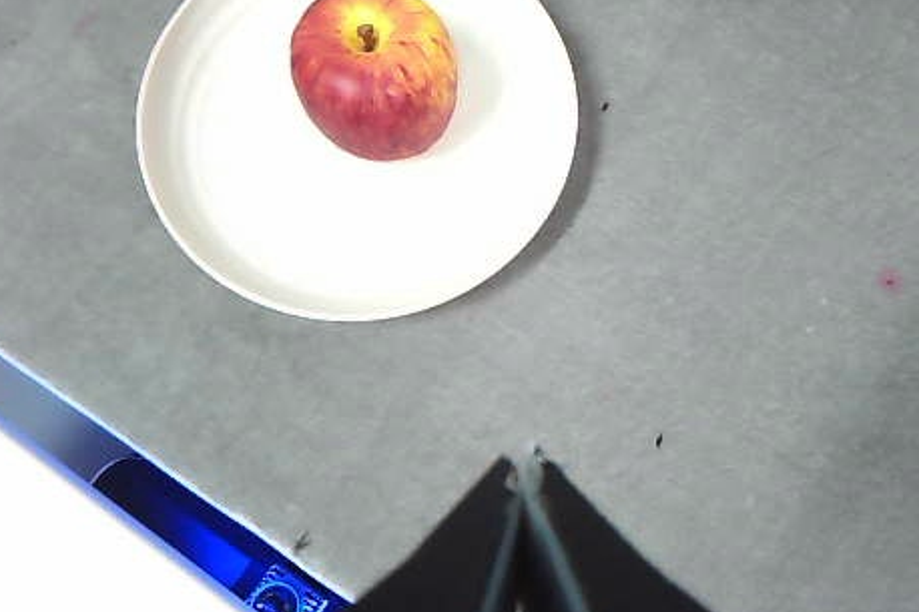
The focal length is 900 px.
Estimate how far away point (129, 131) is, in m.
0.438
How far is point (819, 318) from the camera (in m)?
0.422
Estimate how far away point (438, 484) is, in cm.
40.1
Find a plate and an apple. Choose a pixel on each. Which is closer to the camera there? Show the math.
Plate: pixel (320, 233), depth ~ 42.2 cm
Apple: pixel (372, 53), depth ~ 36.9 cm
Comparison: 36.9 < 42.2
Answer: apple
